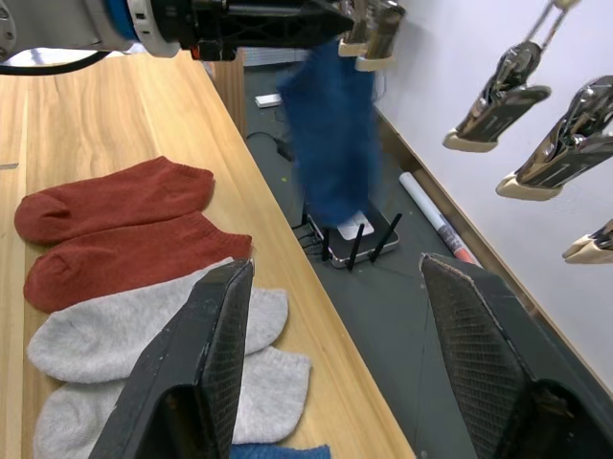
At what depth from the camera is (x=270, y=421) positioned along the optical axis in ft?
0.864

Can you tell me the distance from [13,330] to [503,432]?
0.362 meters

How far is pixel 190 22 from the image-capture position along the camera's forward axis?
229 millimetres

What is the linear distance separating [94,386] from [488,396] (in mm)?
287

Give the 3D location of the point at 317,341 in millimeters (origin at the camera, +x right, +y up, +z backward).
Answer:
(7, -95, -309)

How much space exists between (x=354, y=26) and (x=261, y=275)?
8.63 inches

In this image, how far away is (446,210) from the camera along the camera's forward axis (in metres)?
1.210

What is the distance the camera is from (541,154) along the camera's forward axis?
0.156m

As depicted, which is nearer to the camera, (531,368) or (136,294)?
(531,368)

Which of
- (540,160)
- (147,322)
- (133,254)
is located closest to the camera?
(540,160)

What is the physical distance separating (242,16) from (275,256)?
21.1 cm

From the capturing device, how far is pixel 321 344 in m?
0.308

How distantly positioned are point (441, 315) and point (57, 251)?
0.352 meters

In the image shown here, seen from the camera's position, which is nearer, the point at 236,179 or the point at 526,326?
the point at 526,326

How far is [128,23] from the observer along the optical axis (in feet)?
0.763

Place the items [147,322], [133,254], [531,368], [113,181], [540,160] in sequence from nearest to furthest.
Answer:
[531,368], [540,160], [147,322], [133,254], [113,181]

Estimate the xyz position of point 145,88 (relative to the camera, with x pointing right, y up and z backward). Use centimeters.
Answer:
(-24.1, 20.5, -54.6)

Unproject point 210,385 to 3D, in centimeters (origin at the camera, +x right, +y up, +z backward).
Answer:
(-1.6, -2.6, -6.2)

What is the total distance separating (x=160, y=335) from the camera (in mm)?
69

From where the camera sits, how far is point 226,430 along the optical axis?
7.1cm

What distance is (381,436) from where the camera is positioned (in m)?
0.264

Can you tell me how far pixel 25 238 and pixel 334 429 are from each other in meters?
0.330
